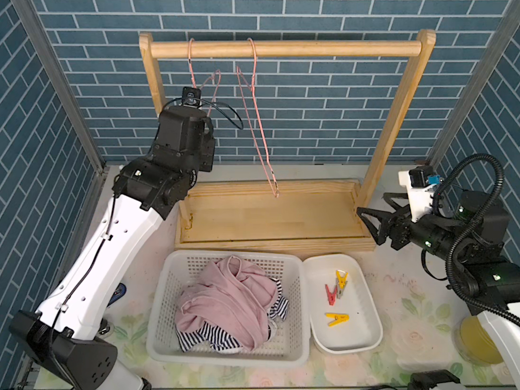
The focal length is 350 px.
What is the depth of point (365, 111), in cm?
110.1
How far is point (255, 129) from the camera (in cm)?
116.0
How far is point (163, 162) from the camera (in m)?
0.523
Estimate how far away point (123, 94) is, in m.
1.060
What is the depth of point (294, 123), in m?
1.140
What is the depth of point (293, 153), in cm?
125.6
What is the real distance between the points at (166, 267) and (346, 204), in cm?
60.3
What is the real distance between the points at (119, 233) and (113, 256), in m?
0.030
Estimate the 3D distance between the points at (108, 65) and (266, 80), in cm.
45.1
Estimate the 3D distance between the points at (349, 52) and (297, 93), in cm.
40.7
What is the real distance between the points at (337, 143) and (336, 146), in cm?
1.9
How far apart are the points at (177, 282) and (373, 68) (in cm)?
79.7
